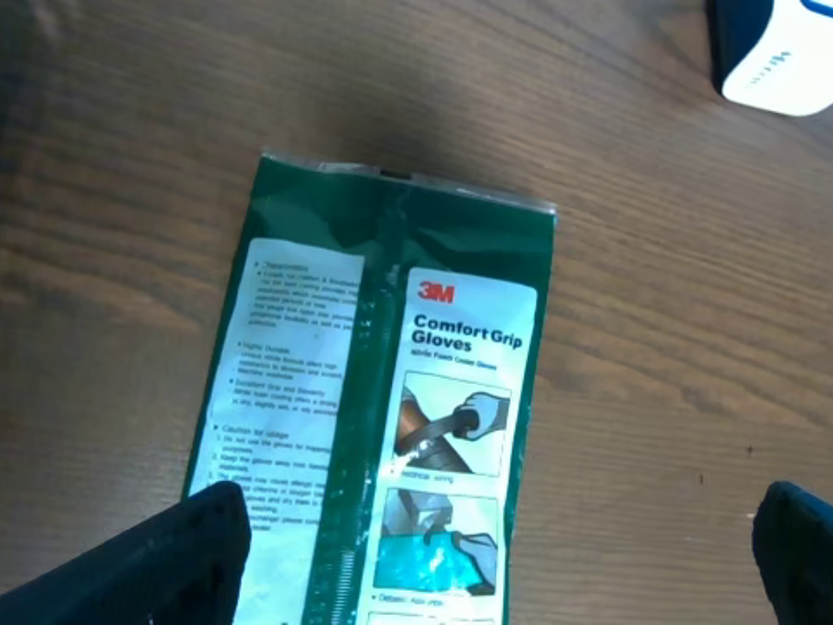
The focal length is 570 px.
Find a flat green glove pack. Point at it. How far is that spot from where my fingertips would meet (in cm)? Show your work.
Where the fingertips would meet: pixel (491, 513), depth ≈ 9.5 cm
Flat green glove pack: pixel (373, 400), depth ≈ 23.2 cm
Forward = object depth - fingertip depth = 23.2 - 9.5 = 13.7 cm
Right of the fingertips ≈ -5.0 cm
Down from the fingertips ≈ 0.2 cm
Straight-line distance = √(forward² + right² + down²) = √(13.7² + (-5.0)² + 0.2²) = 14.6 cm
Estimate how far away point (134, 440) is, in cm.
21.8
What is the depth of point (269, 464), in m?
0.22
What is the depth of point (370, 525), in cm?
22.4
